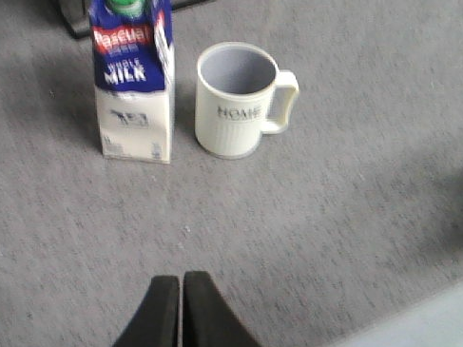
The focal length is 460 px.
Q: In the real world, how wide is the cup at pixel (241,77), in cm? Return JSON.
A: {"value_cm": 10.7}
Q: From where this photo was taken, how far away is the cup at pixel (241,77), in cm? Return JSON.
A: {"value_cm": 52.1}
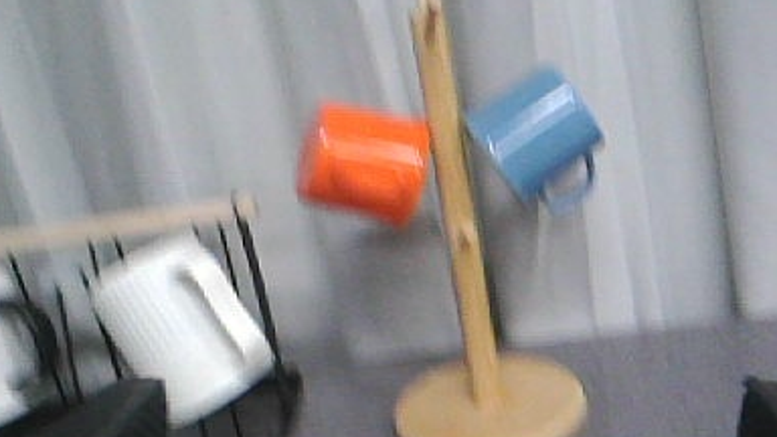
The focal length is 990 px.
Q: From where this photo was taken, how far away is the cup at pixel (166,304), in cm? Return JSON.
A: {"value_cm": 63.7}
